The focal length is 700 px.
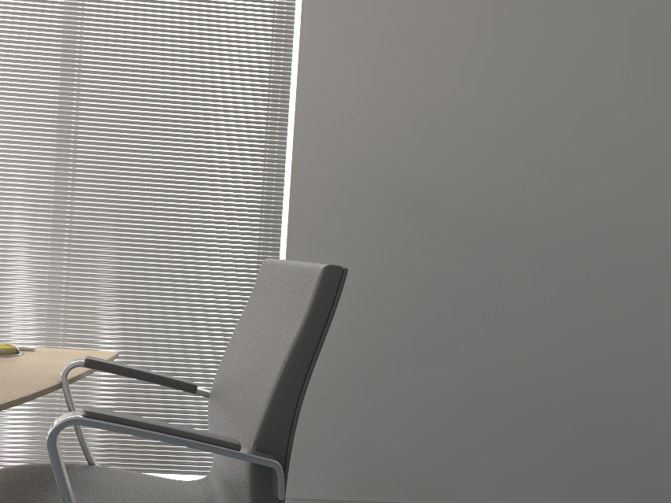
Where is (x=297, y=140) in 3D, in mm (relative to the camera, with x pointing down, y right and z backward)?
(-468, -162, -2945)

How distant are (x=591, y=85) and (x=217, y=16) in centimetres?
164

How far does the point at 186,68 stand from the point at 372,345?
1.43m

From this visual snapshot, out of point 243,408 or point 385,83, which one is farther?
point 385,83

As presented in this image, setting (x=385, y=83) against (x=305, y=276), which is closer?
(x=305, y=276)

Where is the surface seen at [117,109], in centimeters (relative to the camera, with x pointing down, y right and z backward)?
(-60, -92, -293)

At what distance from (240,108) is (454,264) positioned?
1136 mm

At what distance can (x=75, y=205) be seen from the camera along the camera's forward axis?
2916mm

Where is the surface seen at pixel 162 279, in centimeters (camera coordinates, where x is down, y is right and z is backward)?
(12, -74, -296)

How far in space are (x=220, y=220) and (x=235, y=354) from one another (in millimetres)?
1462

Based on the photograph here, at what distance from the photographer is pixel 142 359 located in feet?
9.66

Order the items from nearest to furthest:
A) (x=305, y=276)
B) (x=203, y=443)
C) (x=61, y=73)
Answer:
1. (x=203, y=443)
2. (x=305, y=276)
3. (x=61, y=73)

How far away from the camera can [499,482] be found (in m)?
3.03

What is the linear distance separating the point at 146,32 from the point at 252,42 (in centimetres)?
45

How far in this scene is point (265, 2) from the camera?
300 centimetres

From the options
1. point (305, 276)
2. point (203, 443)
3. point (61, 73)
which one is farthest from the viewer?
point (61, 73)

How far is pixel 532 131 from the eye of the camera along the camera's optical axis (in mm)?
3051

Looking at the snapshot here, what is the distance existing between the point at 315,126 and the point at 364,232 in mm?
494

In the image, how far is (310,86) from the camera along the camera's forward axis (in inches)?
116

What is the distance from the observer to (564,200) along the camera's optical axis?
10.1 ft

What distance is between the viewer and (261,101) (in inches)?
118

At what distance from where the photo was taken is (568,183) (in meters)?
3.07
